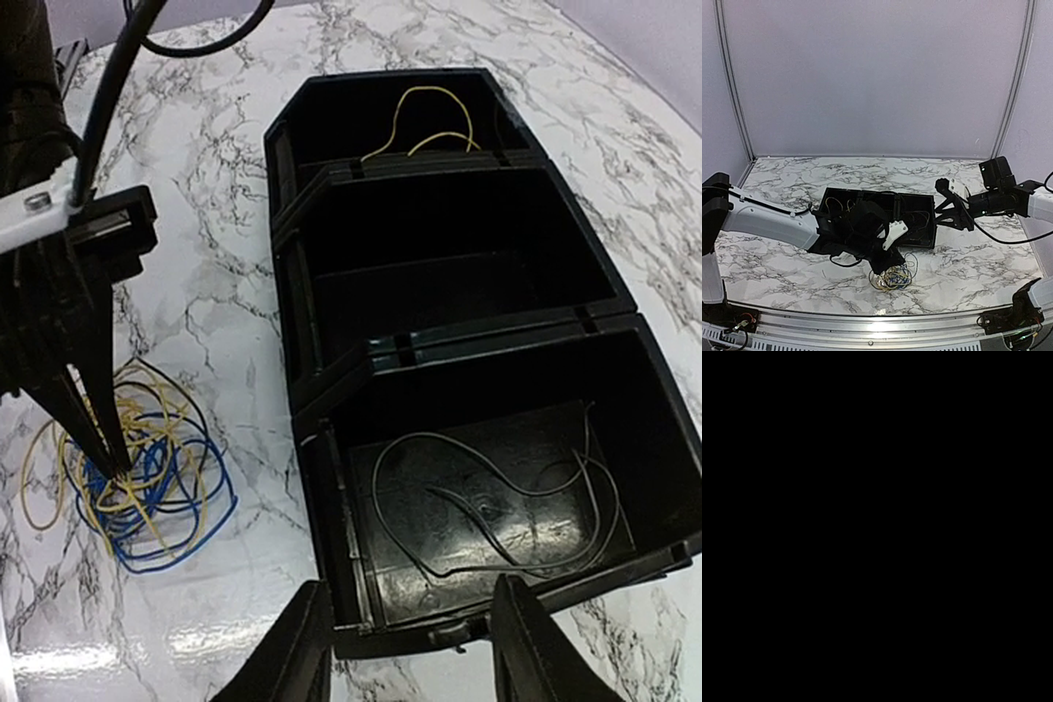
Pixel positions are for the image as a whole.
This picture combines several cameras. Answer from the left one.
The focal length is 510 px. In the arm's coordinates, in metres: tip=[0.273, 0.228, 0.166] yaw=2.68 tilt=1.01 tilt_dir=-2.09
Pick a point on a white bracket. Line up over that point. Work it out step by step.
White bracket: at (12, 233)
Going straight down, the gripper lands at: (384, 616)
Error right in the picture ≈ -0.100 m
Error up in the picture ≈ 0.069 m
Picture right, in the arm's axes = (cos(yaw), sin(yaw)) = (cos(2.68), sin(2.68)) = (-0.895, 0.445)
Picture up, in the arm's axes = (-sin(yaw), cos(yaw)) = (-0.445, -0.895)
Move = error right × picture right + error up × picture up = -0.100 × (-0.895, 0.445) + 0.069 × (-0.445, -0.895) = (0.059, -0.106) m
New position = tip + move = (0.273, 0.228) + (0.059, -0.106) = (0.332, 0.122) m
Distance to move = √(0.059² + (-0.106)²) = 0.121 m
Lined up before moving (within 0.02 m)? 0.121 ≥ 0.02, so no
